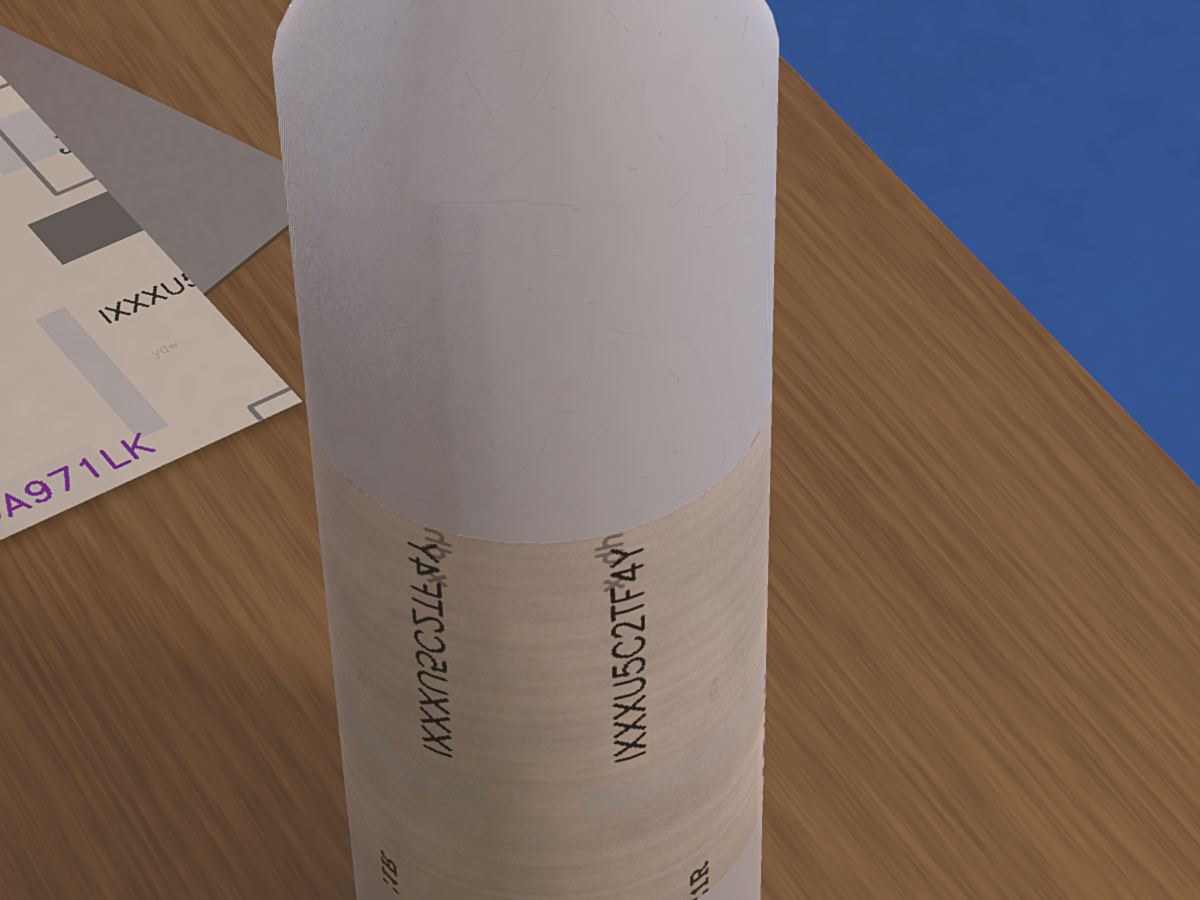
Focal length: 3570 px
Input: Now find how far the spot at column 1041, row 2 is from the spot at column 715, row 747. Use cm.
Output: approximately 167.7cm
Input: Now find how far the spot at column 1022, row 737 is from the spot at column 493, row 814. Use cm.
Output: approximately 16.6cm
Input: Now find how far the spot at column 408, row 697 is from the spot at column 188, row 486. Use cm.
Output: approximately 20.8cm
